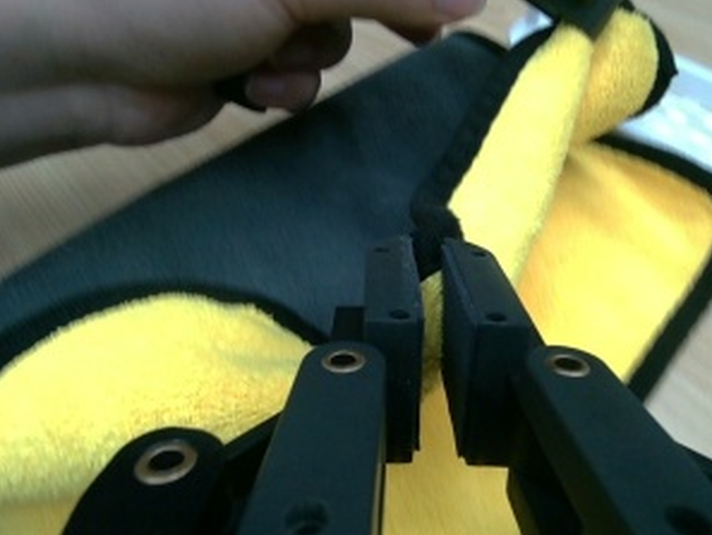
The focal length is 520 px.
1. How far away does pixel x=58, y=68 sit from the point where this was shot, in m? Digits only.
0.140
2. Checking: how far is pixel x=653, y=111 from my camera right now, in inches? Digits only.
10.2
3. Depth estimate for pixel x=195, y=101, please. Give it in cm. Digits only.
17.5
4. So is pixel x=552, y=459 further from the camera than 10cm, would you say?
No.
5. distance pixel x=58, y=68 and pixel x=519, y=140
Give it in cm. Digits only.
13.5
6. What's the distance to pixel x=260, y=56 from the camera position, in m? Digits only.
0.158
